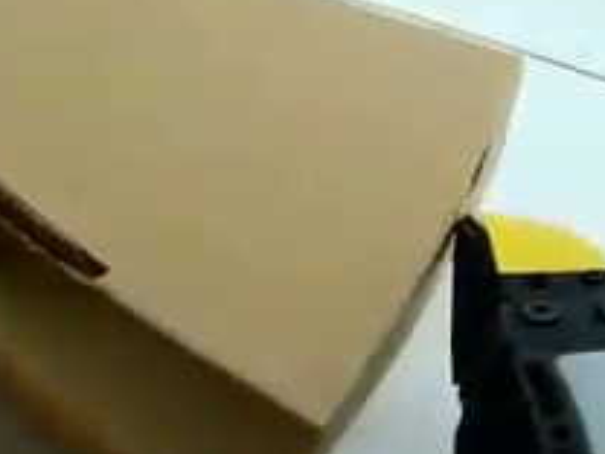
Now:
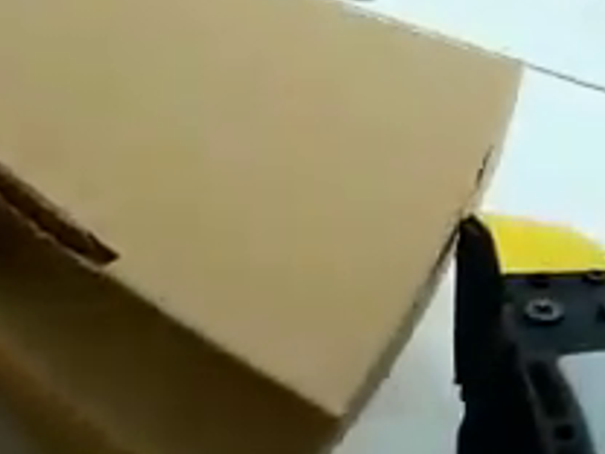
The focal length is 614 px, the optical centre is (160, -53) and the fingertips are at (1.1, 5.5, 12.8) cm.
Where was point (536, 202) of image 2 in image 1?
[541, 209]
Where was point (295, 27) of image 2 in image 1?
[290, 23]
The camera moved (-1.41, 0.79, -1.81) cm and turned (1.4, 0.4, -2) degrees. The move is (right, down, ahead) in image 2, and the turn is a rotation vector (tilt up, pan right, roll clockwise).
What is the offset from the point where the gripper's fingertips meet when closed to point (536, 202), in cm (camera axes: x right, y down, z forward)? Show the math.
Same point in image 1: (541, 209)
Lens distortion: too large to triangulate
Depth ≈ 24.6 cm
Right of the camera ≈ 18.9 cm
Down from the camera ≈ 12.8 cm
Offset = (right, down, depth) - fingertips = (18.9, 12.8, 24.6) - (1.1, 5.5, 12.8) = (17.8, 7.3, 11.8) cm
Between the fingers? no
